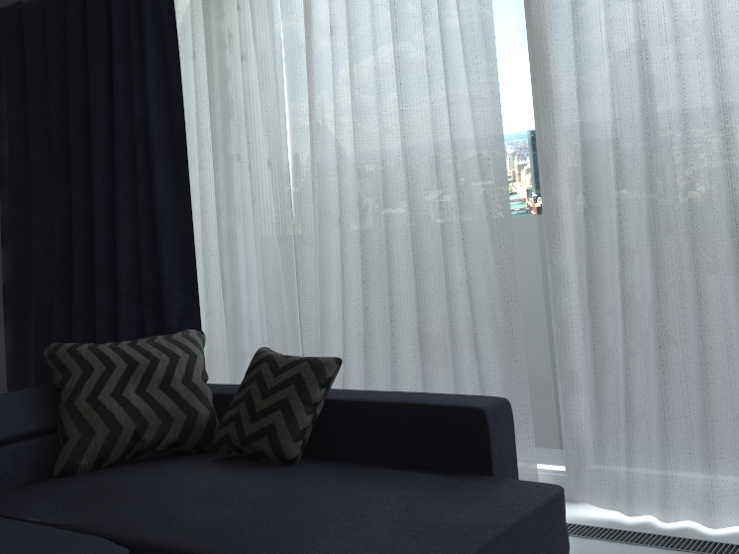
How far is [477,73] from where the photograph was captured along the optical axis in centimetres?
339

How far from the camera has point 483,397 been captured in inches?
113

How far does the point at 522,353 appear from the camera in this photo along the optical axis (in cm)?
337

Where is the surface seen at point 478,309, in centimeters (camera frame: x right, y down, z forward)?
(43, 13, 345)

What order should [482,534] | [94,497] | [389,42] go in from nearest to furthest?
[482,534]
[94,497]
[389,42]

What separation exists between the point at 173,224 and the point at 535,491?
8.20 feet

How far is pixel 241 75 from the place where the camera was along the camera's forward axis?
416cm

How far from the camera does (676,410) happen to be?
2987 mm

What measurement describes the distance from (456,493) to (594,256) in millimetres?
1012

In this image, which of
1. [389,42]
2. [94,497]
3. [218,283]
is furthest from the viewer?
[218,283]

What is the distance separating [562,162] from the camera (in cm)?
316

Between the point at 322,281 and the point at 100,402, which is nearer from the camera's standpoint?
the point at 100,402

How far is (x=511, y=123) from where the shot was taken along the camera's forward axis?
3429mm

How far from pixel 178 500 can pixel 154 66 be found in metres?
2.49

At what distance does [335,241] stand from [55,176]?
1.89 m

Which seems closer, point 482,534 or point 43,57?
point 482,534

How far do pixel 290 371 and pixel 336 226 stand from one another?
961 mm

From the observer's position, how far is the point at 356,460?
120 inches

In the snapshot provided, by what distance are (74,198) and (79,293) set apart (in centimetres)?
51

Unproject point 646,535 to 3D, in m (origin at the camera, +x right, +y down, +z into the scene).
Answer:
(0.91, 0.84, 2.97)

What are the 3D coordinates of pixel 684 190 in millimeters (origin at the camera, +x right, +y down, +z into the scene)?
(1063, -287, 2902)

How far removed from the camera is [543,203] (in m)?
3.35
